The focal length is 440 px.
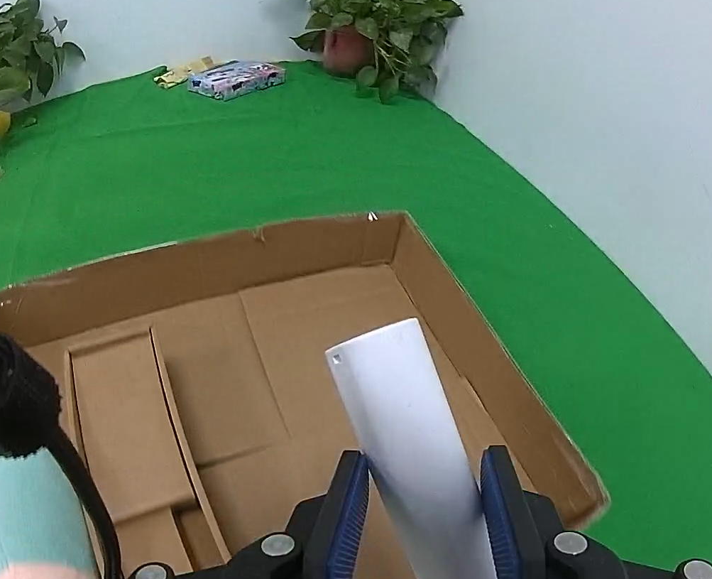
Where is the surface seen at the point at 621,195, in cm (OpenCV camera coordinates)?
(42.3, -16.9, 61.0)

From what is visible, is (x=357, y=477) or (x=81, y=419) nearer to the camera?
(x=357, y=477)

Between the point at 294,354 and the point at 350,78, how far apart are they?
863 millimetres

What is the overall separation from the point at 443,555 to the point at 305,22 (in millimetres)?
1266

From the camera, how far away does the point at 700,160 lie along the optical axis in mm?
469

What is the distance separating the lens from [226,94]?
85.2 cm

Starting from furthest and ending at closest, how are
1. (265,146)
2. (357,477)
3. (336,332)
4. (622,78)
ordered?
(265,146), (622,78), (336,332), (357,477)

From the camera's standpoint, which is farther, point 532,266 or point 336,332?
point 532,266

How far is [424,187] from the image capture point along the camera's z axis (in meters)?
0.695

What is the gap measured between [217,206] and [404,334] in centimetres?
53.3

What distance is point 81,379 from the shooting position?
301 millimetres

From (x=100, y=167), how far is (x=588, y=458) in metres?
0.826

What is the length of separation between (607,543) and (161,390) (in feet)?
1.389

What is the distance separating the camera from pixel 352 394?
117mm

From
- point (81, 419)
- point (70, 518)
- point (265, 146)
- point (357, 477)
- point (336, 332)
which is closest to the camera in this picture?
point (357, 477)

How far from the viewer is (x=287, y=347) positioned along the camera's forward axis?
42.3 centimetres

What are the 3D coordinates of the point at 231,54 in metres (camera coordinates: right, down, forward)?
(-0.356, -0.644, 1.042)

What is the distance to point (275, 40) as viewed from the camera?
1.064 metres

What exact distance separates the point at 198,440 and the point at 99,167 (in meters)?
0.544

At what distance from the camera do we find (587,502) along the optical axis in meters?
0.280

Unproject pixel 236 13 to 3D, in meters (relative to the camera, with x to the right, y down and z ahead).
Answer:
(-0.339, -0.731, 0.959)

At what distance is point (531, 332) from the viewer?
1.650 ft

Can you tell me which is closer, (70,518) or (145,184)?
(70,518)
